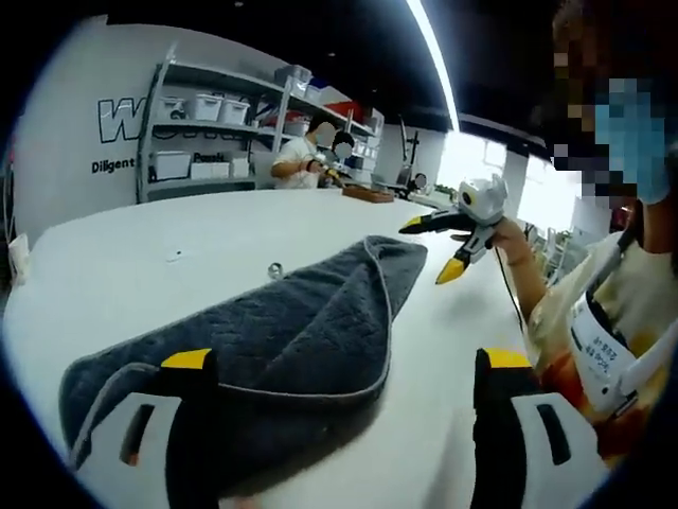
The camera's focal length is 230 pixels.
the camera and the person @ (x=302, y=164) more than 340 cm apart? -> No
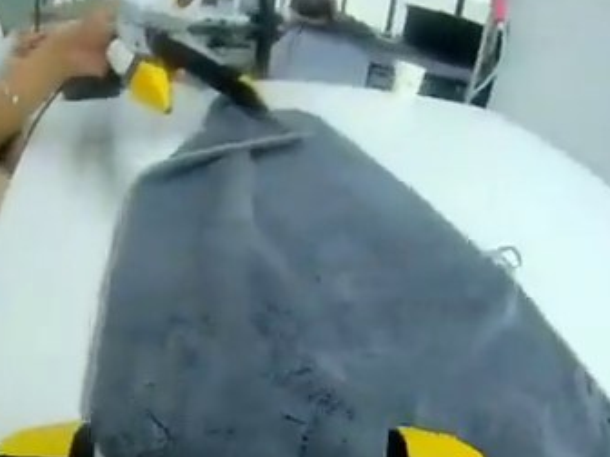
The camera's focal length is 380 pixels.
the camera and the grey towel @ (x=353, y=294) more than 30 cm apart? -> No
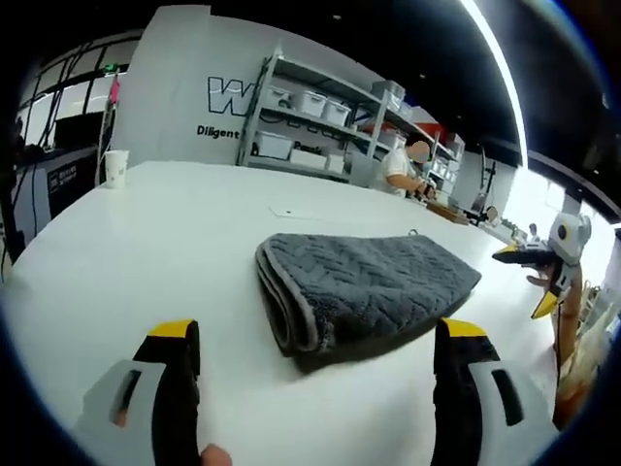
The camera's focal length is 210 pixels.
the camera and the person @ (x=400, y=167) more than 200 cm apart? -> No
